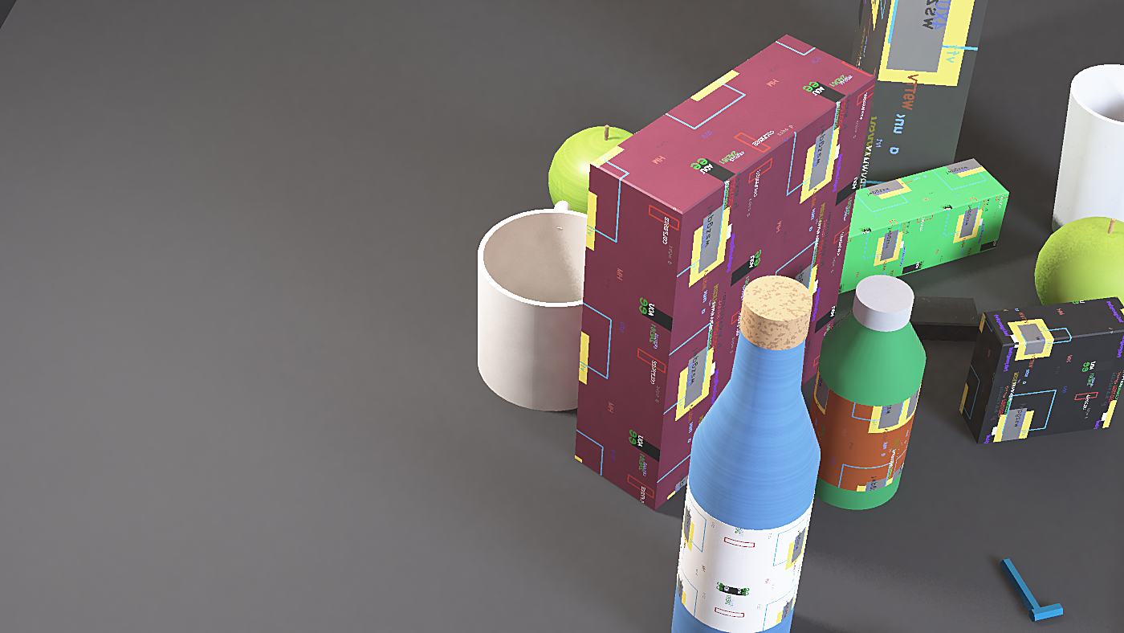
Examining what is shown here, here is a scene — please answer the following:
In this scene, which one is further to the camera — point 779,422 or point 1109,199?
point 1109,199

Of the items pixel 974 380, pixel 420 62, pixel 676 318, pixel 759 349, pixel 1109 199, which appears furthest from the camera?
pixel 420 62

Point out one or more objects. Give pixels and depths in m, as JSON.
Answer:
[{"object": "box", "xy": [701, 244], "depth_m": 0.903}, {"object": "hex key", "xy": [1027, 595], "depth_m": 0.966}]

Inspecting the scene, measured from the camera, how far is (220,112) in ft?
4.204

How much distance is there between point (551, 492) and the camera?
1019mm

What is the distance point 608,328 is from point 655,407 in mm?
49

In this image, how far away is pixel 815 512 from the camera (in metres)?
1.014

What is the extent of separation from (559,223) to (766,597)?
11.57 inches

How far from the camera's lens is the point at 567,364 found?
1.044 meters

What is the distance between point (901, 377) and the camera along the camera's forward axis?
37.64 inches

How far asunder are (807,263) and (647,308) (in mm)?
128

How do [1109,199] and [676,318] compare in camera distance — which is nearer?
[676,318]

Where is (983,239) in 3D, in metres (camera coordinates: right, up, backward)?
(0.272, 0.049, -1.182)

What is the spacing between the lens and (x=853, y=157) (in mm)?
993

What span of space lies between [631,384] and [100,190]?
435mm

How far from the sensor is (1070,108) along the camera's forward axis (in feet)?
3.758

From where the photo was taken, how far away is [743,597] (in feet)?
2.885

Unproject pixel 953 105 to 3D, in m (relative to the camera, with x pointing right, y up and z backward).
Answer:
(0.247, 0.133, -1.158)
